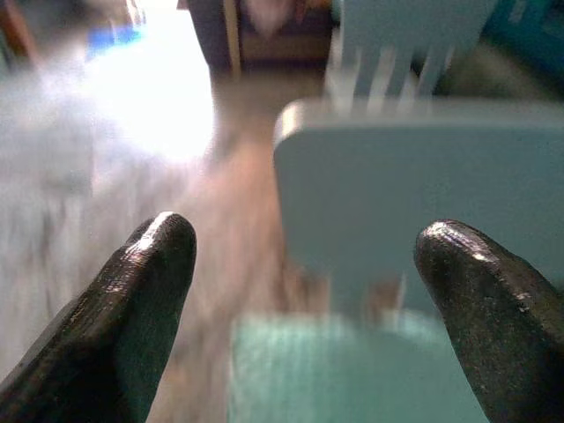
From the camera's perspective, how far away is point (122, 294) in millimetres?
66

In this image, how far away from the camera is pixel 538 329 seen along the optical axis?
0.061m

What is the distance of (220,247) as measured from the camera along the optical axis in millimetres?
1038

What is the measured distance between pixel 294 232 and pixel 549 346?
32.8 cm

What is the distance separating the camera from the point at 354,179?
35.0cm

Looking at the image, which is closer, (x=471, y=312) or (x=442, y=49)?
(x=471, y=312)

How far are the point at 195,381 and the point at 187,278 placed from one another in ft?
2.608

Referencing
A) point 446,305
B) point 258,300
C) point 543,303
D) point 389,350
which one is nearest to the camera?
point 543,303

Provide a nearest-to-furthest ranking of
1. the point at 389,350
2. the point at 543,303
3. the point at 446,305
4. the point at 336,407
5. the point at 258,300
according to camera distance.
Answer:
the point at 543,303
the point at 446,305
the point at 336,407
the point at 389,350
the point at 258,300

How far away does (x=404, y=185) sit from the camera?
0.352 m

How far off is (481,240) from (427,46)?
3.212 feet

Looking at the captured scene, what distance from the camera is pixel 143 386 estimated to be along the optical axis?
73 mm

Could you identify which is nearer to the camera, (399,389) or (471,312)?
(471,312)

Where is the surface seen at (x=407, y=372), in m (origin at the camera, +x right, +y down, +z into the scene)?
(0.118, 0.159, 0.351)

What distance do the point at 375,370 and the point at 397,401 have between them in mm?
33

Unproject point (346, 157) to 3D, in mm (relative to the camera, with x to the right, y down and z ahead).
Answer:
(56, -50, 338)

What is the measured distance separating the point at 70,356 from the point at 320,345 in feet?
1.162

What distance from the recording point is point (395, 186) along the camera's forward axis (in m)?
0.353

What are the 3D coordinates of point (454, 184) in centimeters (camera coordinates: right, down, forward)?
(16.3, -2.5, 35.0)

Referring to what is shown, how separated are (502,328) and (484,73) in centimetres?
109.2

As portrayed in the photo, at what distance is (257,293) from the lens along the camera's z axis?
0.929m

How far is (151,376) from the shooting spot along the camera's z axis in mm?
77
